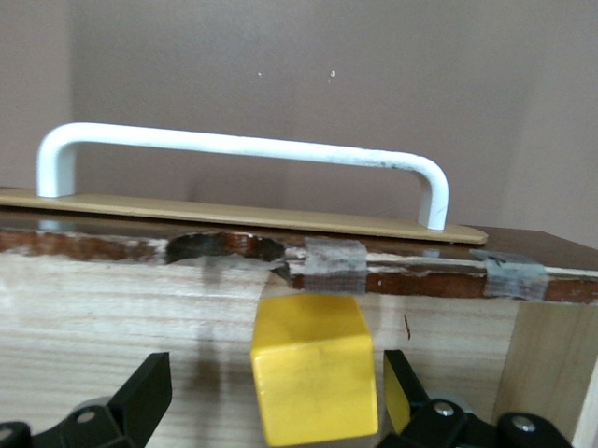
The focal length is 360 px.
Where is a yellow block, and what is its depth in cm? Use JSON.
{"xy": [312, 349], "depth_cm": 13.9}
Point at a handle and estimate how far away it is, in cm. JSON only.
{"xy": [57, 154], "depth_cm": 13.9}
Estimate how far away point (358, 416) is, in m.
0.15
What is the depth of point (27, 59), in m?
0.26
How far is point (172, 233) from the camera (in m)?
0.12
